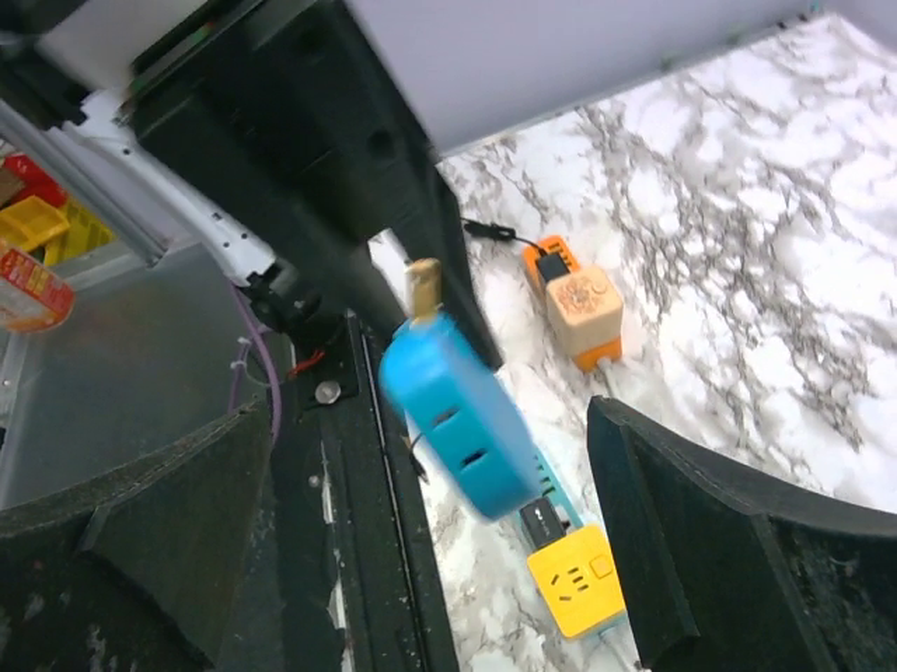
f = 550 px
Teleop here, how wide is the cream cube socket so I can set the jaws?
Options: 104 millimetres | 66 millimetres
66 millimetres
